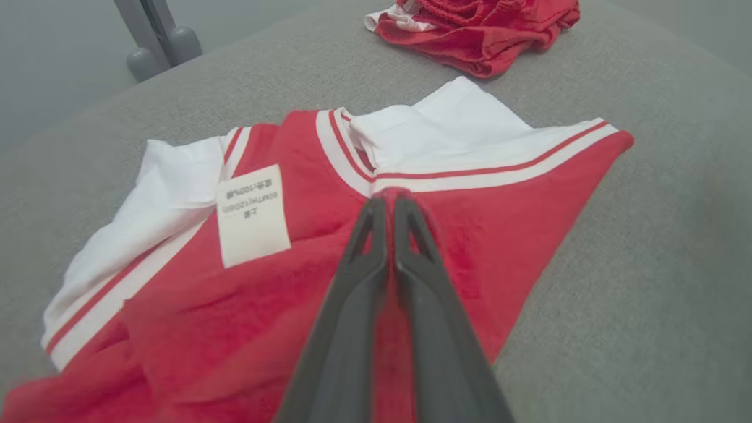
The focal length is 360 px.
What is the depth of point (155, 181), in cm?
18.4
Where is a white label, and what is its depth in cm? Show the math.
Position in the image: (251, 210)
Opposite edges: (218, 220), (283, 211)
Size in pixels = sqrt((283 - 218)^2 + (220 - 211)^2) = 66 px
Real size ≈ 3.1 cm
Depth = focal length * real size / size in pixels = 360 * 3.1 / 66 = 16.9 cm
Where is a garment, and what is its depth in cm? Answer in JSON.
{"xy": [486, 7], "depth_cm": 30.3}
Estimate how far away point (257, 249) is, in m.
0.161
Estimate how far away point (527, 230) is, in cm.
18.3
